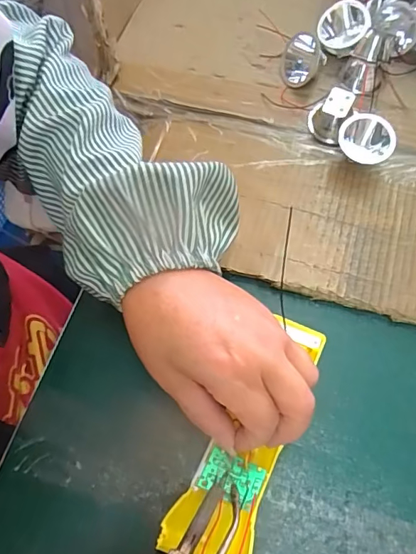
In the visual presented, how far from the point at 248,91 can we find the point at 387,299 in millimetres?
223

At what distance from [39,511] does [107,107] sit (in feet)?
0.858

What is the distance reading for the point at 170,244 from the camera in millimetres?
249

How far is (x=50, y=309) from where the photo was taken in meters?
0.405

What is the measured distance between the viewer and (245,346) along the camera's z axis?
227 mm

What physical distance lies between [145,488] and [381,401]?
6.57 inches

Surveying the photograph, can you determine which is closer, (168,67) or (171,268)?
(171,268)

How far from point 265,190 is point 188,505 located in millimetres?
242

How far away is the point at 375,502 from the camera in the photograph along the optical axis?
10.88 inches

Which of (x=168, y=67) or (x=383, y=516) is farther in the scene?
(x=168, y=67)

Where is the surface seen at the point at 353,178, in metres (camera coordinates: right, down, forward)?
(0.121, -0.083, 0.379)

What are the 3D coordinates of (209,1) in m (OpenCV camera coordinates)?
(0.002, -0.276, 0.463)

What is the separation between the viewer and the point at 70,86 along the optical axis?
302 millimetres

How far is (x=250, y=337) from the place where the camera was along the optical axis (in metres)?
0.232

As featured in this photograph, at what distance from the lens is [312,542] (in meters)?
0.269

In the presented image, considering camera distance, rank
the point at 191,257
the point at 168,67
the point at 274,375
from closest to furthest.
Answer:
the point at 274,375, the point at 191,257, the point at 168,67

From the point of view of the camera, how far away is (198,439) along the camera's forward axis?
29.7 cm

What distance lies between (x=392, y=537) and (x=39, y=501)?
219 mm

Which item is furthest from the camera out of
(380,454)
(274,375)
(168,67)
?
(168,67)

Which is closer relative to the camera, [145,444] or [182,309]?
[182,309]

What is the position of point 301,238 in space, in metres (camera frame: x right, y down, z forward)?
(0.073, -0.030, 0.355)

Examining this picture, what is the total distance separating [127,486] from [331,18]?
1.351 ft

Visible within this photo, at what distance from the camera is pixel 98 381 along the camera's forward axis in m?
0.315
